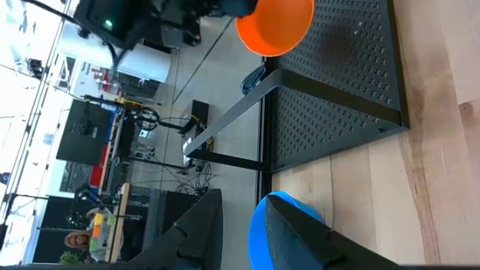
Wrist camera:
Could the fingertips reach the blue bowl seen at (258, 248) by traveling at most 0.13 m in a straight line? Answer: no
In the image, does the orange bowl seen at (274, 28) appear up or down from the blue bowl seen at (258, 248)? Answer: up
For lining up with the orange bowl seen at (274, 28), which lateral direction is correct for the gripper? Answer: right
